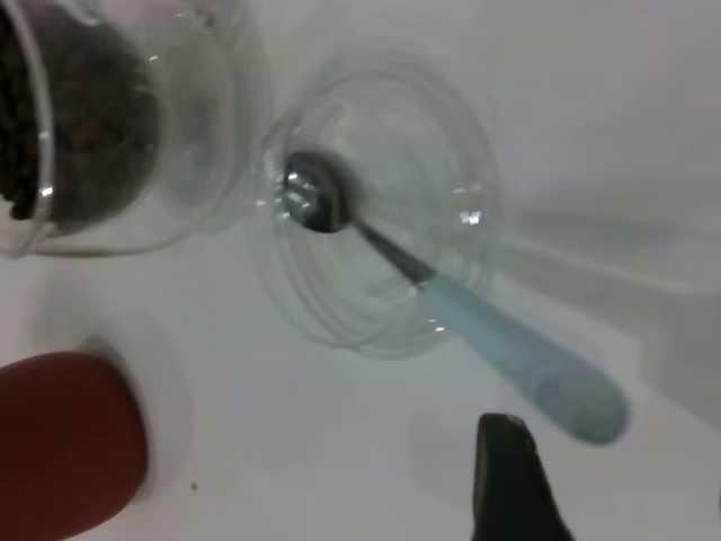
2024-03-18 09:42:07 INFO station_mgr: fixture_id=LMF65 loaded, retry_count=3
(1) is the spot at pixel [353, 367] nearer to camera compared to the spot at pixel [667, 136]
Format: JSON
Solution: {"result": false}
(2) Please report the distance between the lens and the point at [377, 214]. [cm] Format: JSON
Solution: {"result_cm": 21.6}
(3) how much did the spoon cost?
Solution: Can't tell from a photo.
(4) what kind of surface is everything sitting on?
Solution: It's a plain, smooth white surface.
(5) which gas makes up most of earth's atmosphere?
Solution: Nitrogen
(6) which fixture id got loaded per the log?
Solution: The log shows fixture LMF65 was loaded.
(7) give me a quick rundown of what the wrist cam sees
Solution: A small spoon with a pale blue-grey handle rests in a clear round dish near the middle. A clear container holding dark bean-like pieces is at the upper left, with a dark red rounded object below it. A black part pokes in from the bottom edge, and the image is a bit blurry.
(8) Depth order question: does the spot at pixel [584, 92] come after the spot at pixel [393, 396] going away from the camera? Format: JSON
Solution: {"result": false}
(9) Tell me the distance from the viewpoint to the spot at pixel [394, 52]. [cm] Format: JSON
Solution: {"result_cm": 20.0}
